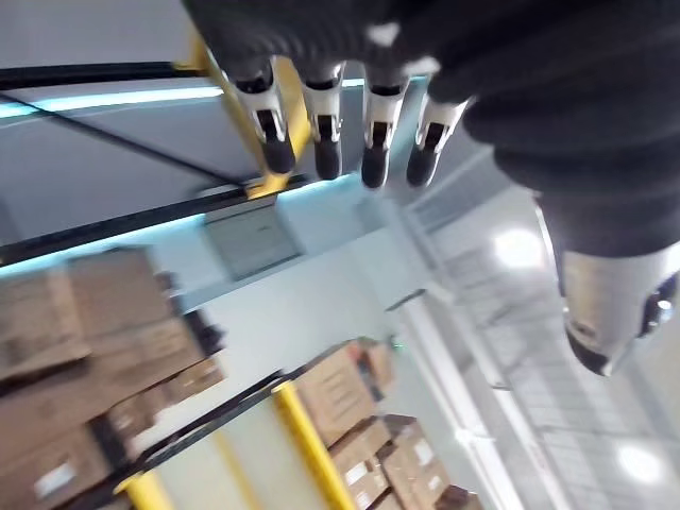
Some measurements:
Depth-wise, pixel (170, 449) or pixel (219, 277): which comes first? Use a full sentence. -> Of pixel (219, 277) and pixel (170, 449), the one nearer the lens is pixel (170, 449).
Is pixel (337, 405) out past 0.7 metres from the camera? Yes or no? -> Yes
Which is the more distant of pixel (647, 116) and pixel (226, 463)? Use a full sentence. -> Of pixel (647, 116) and pixel (226, 463), the one sitting further away is pixel (226, 463).
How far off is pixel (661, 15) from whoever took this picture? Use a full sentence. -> Relative to the camera, pixel (661, 15) sits at a depth of 0.07 metres.
